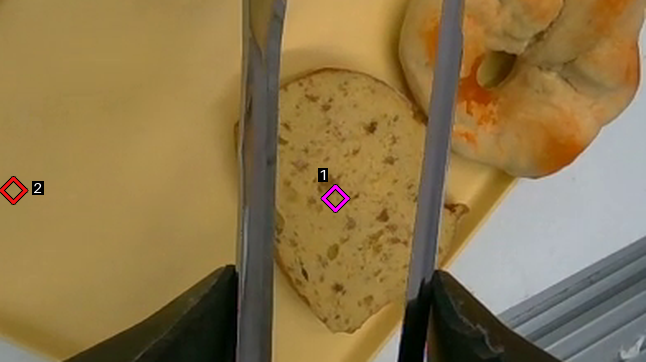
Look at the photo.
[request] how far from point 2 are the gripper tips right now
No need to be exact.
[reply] 146 millimeters
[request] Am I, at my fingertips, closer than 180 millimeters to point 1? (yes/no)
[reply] yes
